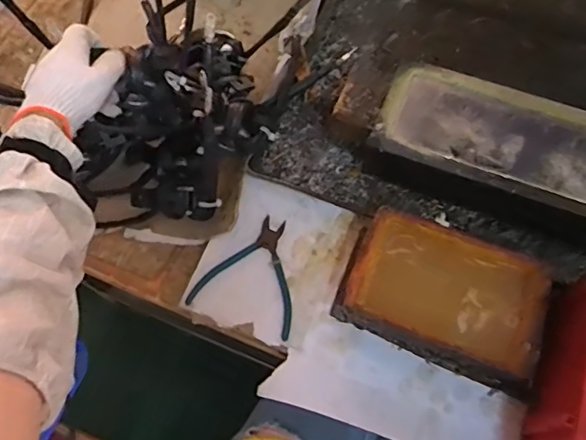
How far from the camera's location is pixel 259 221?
678 millimetres

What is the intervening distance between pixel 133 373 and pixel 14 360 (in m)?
1.151

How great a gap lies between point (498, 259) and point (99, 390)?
1.167 metres

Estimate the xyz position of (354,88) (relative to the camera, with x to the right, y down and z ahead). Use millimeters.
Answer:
(79, -168, 675)

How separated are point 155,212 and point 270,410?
29.4cm

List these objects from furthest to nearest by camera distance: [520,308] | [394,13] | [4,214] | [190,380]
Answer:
[190,380], [394,13], [520,308], [4,214]

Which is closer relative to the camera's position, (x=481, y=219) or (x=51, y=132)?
(x=51, y=132)

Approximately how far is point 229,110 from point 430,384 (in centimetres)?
39.5

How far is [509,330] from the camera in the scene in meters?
0.553

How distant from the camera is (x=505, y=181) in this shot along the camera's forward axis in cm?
59.5

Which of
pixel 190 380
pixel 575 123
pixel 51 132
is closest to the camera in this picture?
pixel 51 132

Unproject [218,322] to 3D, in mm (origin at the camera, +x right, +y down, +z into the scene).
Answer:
(-87, 120, 637)

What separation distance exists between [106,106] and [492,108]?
44.5cm

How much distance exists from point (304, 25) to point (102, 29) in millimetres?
374

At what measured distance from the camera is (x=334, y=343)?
615 millimetres

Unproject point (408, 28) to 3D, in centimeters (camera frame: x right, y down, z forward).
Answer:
(17.7, -29.2, 80.4)

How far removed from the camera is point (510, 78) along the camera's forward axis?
0.811 m

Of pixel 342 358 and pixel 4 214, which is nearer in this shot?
pixel 4 214

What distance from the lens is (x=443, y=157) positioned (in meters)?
0.617

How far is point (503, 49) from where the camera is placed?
825mm

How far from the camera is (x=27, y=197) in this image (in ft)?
1.316

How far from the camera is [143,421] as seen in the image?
4.494ft
